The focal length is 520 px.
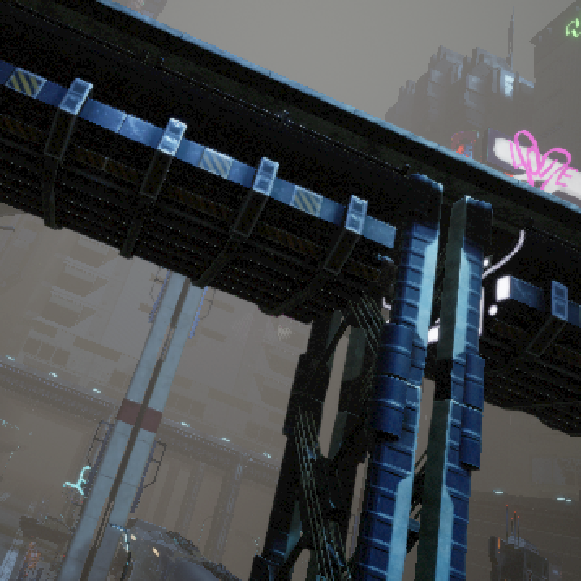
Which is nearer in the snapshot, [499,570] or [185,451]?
[499,570]

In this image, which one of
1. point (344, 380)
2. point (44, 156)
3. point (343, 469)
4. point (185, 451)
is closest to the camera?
point (44, 156)

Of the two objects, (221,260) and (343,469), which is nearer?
(221,260)

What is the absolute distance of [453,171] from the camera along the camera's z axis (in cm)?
770

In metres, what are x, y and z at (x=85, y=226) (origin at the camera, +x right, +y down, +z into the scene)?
(-3.22, -1.01, 7.67)

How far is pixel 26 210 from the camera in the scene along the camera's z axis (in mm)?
7734

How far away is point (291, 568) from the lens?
8317 mm

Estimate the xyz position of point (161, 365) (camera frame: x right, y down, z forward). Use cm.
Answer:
(-721, 396, 2877)

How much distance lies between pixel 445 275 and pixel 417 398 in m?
1.97

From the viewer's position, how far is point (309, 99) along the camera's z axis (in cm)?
689

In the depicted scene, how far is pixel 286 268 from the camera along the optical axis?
746 centimetres

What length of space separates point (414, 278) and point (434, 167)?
168 cm

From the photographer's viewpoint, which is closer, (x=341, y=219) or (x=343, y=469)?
(x=341, y=219)

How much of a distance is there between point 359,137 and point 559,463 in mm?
60277

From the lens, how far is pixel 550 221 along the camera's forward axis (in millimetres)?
8344

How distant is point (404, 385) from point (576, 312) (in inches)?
125

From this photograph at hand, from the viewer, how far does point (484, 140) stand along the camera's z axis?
62.2 metres

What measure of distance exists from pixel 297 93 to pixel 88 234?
159 inches

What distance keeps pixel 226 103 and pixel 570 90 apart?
3213 inches

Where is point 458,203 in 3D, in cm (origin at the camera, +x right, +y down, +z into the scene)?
(246, -138, 825)

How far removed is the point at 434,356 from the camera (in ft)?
27.0

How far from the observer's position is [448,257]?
7.99 metres

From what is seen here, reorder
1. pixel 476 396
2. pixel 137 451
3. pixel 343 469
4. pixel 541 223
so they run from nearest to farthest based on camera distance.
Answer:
pixel 476 396 → pixel 541 223 → pixel 343 469 → pixel 137 451
